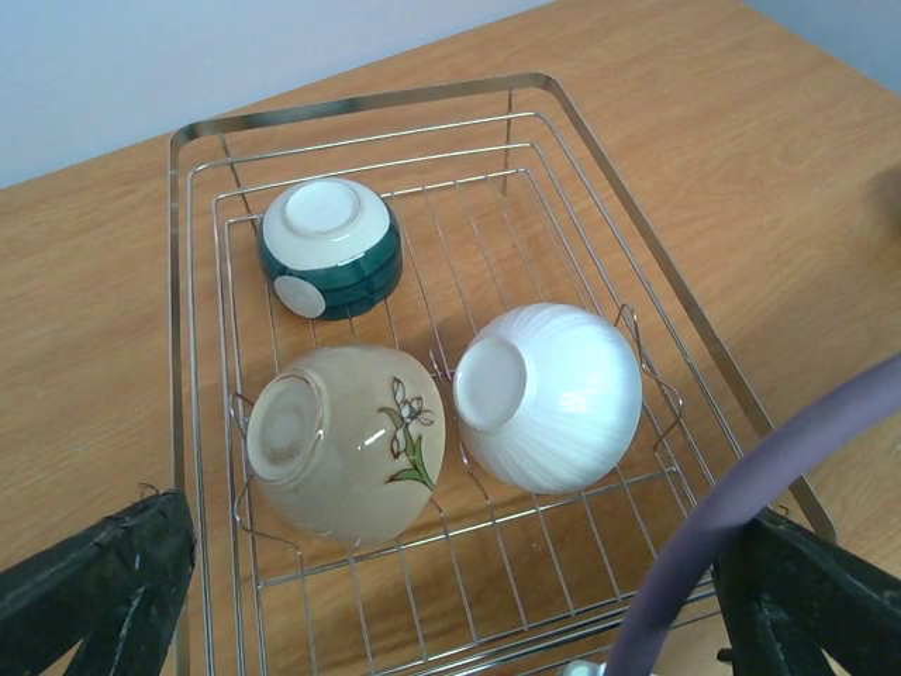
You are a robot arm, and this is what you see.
What's nearer the camera in this picture, the plain white bowl at (549,376) or the rack? Tell me briefly.
Going with the plain white bowl.
From this photo, how wide is the teal-banded bowl at (330,247)? Tell me briefly.
About 105 millimeters.
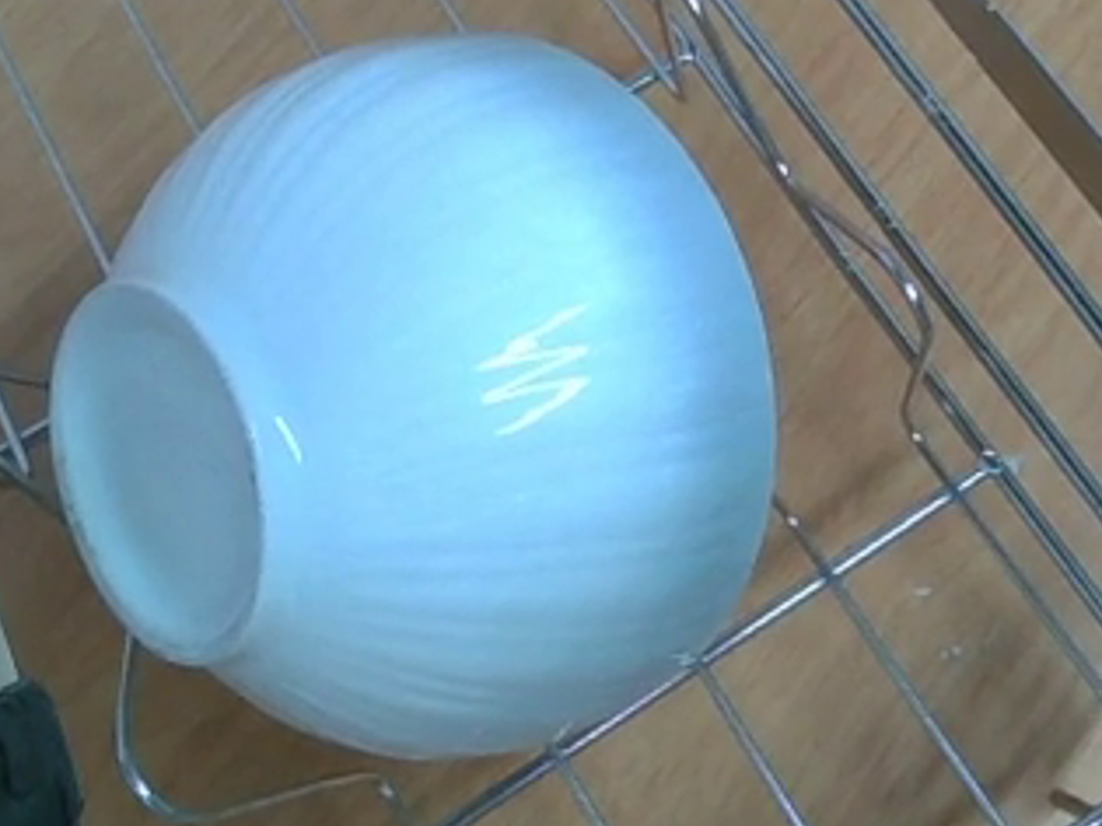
From this photo, how wide is the white bowl? Tell me briefly.
About 103 millimeters.
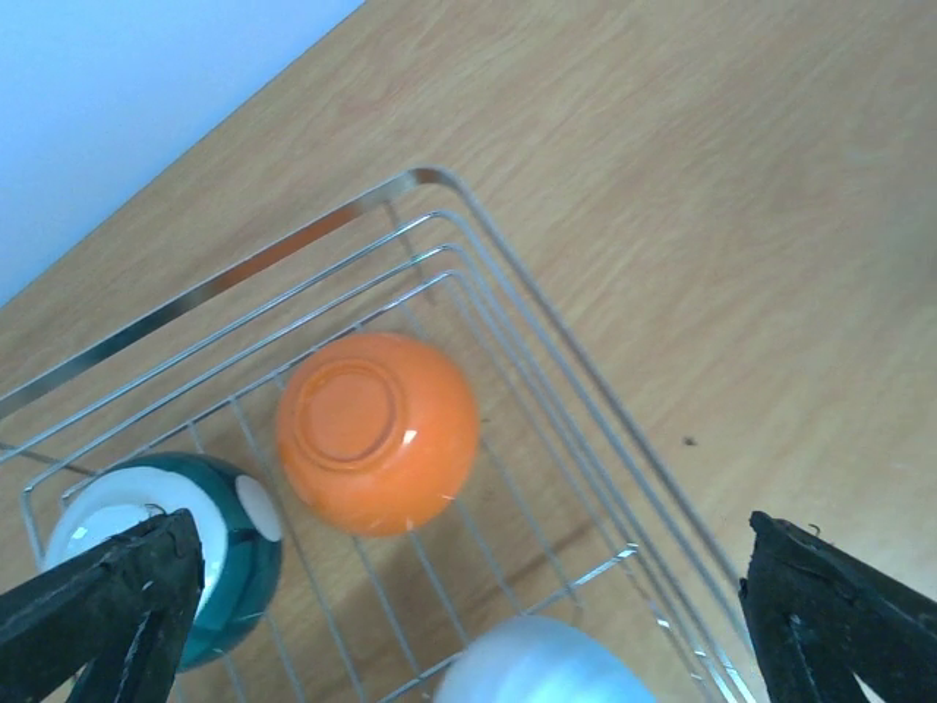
From this photo, how wide is the orange bowl at (378,425)? Tell me briefly.
About 106 millimeters.
